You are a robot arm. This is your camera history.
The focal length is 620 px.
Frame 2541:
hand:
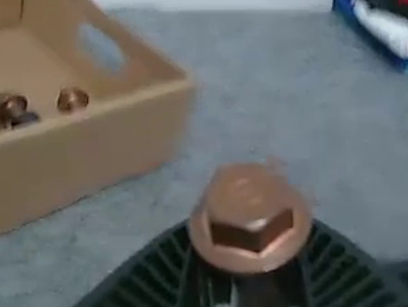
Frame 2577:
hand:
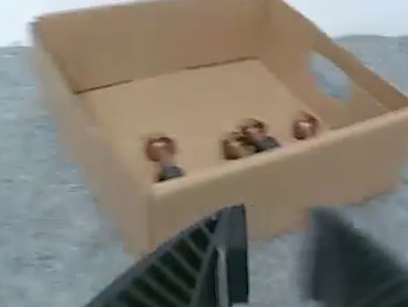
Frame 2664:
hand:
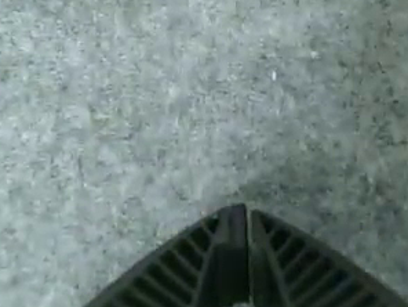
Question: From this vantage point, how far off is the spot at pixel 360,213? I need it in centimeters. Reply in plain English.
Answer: Approximately 15.7 centimetres.

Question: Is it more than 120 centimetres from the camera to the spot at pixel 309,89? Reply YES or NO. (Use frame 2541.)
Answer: NO.

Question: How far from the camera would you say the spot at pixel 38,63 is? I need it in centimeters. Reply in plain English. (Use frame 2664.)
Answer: That's 17.2 centimetres.

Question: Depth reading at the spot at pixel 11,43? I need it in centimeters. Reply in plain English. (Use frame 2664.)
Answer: Somewhere near 17.4 centimetres.

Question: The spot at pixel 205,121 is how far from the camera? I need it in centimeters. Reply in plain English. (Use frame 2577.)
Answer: Approximately 45.8 centimetres.

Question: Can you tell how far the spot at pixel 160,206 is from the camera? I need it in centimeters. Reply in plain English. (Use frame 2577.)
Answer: Roughly 31.1 centimetres from the viewpoint.

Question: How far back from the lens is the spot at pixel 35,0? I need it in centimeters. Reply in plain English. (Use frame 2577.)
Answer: It's roughly 50.7 centimetres from the lens.

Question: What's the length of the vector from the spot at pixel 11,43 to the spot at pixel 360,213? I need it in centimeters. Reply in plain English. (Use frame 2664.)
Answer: I'd say 10.3 centimetres.

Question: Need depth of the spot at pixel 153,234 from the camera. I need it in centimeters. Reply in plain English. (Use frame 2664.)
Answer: 16.0 centimetres.

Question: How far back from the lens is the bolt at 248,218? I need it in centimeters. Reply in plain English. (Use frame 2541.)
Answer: That's 9.8 centimetres.

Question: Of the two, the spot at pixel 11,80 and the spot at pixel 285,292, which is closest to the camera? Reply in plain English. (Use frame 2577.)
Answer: The spot at pixel 285,292 is closer to the camera.

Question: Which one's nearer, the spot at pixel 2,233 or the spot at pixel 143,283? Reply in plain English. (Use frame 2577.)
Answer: The closer one is the spot at pixel 143,283.

